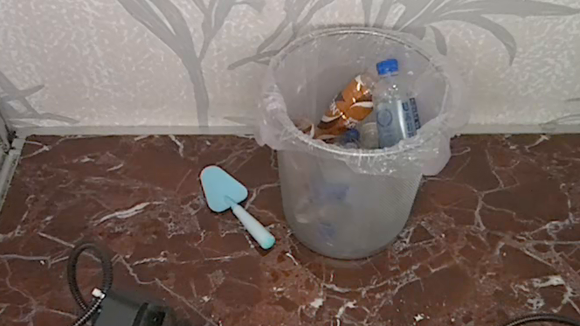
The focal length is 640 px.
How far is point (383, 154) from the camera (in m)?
0.82
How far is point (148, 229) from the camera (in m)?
1.10
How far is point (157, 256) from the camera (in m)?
1.06
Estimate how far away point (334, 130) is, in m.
1.06
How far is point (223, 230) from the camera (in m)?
1.10
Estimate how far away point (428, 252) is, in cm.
106.7
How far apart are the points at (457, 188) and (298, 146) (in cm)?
43.4
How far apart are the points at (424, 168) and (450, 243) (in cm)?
29.2
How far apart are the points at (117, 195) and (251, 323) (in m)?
0.36
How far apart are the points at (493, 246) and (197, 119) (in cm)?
60.5
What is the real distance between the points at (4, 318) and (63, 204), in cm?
22.7
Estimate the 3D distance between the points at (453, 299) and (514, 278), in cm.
11.2
